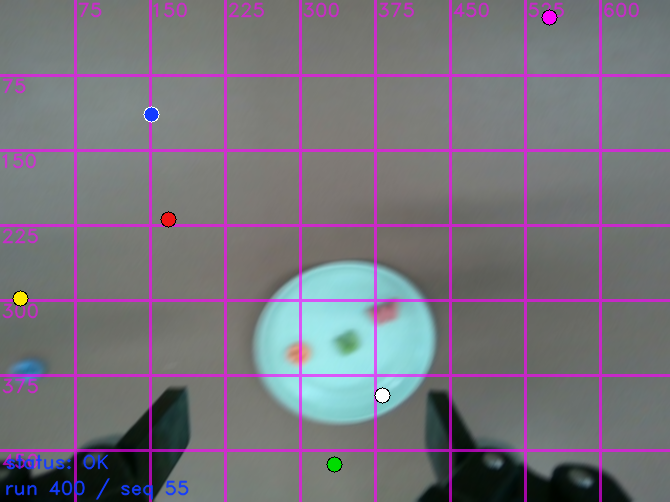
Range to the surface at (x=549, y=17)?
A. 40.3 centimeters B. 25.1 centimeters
A.
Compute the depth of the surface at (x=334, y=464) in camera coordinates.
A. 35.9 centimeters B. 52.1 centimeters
B.
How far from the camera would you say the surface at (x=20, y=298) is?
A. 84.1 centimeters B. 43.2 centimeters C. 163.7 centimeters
B.
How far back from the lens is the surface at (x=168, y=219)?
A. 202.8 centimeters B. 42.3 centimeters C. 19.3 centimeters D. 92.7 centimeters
B.
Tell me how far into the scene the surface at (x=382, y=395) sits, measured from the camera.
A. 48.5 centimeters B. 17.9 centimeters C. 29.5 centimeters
A.
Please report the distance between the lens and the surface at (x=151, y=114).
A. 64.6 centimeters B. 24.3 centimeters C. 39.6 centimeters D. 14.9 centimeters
C.
